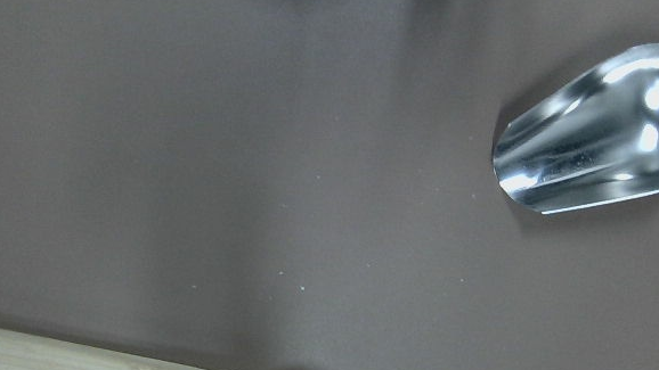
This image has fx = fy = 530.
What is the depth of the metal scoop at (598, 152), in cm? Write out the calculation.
Actual span ~ 8.5 cm
Edge pixels: (583, 73), (608, 203)
Span in the image = sqrt((608 - 583)**2 + (203 - 73)**2) = 132 px
Depth = focal length * actual span / span in the image = 530 * 8.5 / 132 = 34.1 cm
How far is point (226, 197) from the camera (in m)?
0.384
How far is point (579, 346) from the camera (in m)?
0.388
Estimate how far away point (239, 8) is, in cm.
37.7
